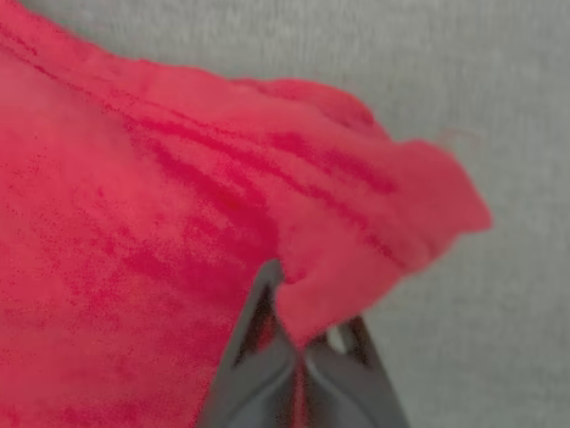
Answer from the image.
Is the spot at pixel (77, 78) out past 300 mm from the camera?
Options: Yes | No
No
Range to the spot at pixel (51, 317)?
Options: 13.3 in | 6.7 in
6.7 in
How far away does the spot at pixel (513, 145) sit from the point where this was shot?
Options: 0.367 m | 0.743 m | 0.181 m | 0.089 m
0.181 m
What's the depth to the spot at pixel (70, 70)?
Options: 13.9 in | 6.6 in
6.6 in
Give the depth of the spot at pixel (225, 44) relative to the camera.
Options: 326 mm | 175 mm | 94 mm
175 mm
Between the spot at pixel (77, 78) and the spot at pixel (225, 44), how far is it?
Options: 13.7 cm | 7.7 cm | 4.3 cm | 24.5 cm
4.3 cm
